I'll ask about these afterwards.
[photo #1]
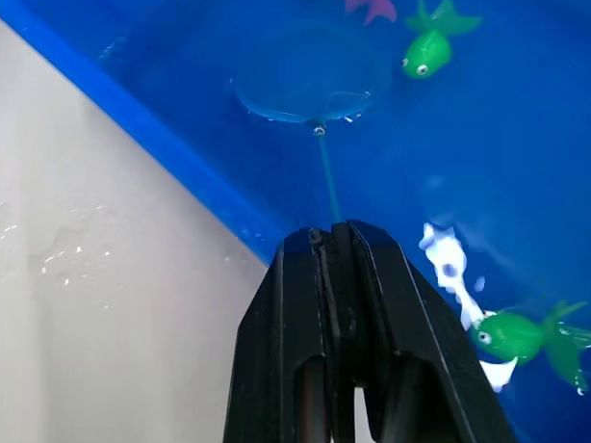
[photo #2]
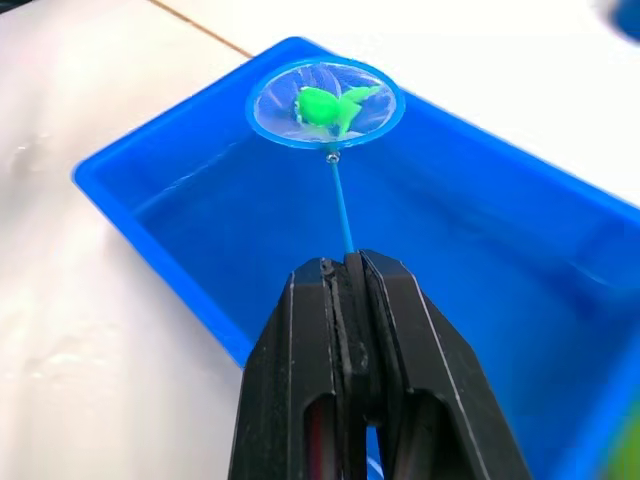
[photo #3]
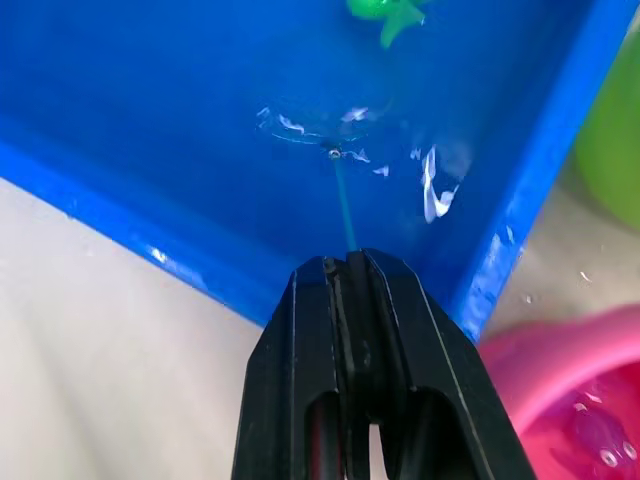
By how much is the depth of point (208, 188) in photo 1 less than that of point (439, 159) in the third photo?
4.5 centimeters.
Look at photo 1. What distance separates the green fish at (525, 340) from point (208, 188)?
11.8 centimeters.
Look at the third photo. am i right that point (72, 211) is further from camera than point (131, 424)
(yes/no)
No.
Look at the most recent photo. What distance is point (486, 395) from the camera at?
5.6 centimeters.
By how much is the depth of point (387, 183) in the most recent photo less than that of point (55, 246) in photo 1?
3.9 centimeters.
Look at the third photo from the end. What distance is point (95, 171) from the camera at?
20.0 centimeters.
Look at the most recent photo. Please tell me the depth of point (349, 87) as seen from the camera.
16.2 centimeters.
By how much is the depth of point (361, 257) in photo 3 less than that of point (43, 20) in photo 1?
6.0 centimeters.
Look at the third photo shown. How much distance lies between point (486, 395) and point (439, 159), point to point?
11.7 centimeters.
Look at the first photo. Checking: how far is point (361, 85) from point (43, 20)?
12.8 centimeters.
